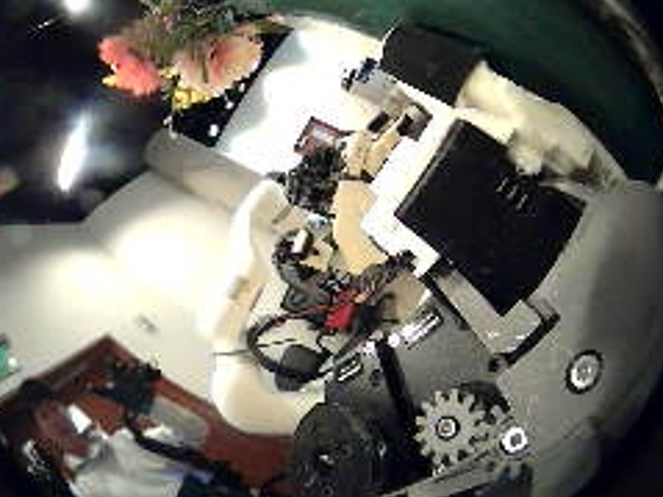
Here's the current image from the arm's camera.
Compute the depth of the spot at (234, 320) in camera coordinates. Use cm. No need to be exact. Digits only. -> 37
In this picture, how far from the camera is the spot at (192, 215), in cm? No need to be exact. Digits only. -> 250
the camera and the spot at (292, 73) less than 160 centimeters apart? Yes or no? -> No
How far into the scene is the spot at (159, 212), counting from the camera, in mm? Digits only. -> 2202
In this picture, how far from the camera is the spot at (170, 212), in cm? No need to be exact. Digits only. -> 232
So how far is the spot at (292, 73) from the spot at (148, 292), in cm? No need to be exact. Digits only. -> 490
